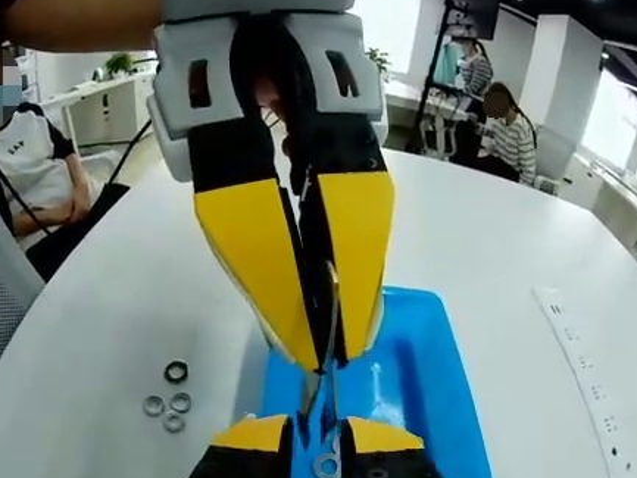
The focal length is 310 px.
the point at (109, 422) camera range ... 0.148 meters
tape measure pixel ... no tape measure in this image
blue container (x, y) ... (436, 377)
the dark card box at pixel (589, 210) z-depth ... can't see any dark card box
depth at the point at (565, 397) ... 0.200 meters
